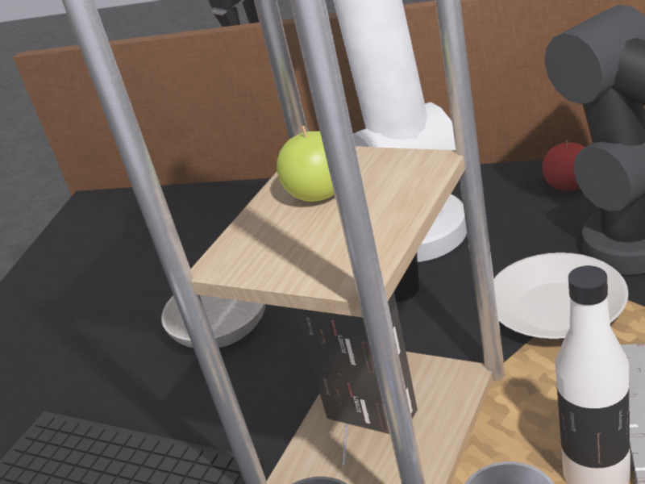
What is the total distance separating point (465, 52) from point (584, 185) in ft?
1.16

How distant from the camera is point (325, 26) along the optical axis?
0.51 meters

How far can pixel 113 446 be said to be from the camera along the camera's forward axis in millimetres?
947

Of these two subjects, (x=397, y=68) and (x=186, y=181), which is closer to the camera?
(x=397, y=68)

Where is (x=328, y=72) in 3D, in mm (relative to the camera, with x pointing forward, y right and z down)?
(519, 4, -102)

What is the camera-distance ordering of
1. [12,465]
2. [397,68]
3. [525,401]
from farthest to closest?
[397,68]
[12,465]
[525,401]

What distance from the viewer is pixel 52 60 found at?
1379 mm

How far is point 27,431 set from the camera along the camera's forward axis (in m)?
1.00

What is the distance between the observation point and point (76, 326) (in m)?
1.18

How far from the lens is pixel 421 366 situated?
37.61 inches

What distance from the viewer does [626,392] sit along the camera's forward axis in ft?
2.39

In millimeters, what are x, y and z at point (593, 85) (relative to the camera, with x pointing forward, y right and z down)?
(927, 292, -169)

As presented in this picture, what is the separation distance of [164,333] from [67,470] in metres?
0.24

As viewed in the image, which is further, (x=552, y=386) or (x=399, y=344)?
(x=552, y=386)

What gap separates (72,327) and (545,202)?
676 mm

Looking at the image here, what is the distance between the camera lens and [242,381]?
1017mm

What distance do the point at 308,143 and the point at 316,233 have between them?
3.10 inches
